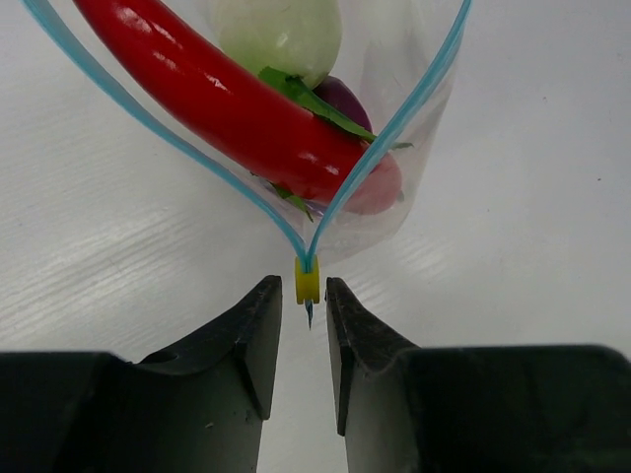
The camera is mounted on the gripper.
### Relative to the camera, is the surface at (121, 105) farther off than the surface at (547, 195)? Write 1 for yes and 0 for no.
0

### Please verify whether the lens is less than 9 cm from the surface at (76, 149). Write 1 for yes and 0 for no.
0

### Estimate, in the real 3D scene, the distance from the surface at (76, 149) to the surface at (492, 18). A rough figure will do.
About 30 cm.

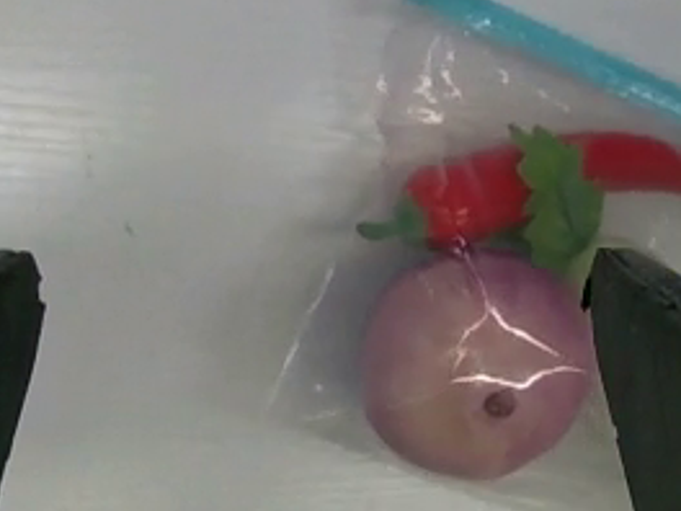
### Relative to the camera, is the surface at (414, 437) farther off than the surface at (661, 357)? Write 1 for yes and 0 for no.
1

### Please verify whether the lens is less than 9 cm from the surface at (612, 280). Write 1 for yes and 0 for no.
0

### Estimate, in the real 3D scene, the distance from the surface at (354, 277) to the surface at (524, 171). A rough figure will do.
About 8 cm.

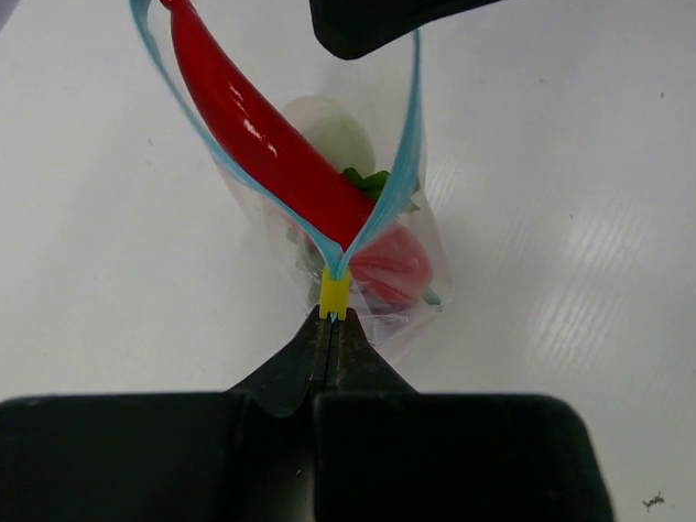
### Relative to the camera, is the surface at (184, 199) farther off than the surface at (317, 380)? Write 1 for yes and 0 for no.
1

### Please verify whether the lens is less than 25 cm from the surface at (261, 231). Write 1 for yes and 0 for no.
0

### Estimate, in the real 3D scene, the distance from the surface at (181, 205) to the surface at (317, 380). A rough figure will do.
About 29 cm.

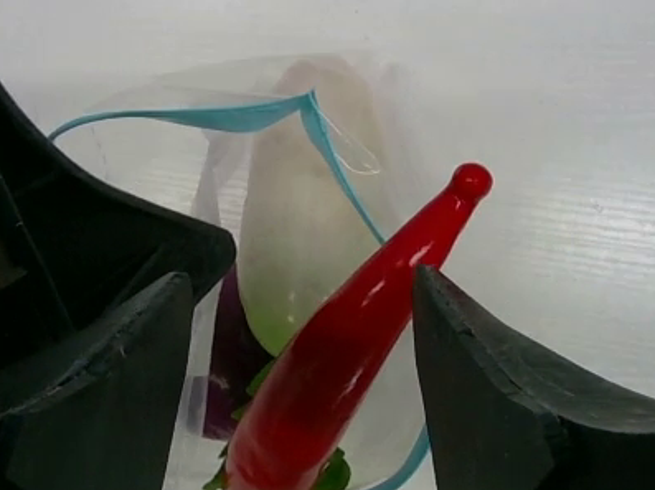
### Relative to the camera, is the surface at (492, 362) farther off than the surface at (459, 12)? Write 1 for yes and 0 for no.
0

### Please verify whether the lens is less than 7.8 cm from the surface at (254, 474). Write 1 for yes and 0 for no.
0

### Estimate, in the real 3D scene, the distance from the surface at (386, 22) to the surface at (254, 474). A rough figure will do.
About 23 cm.

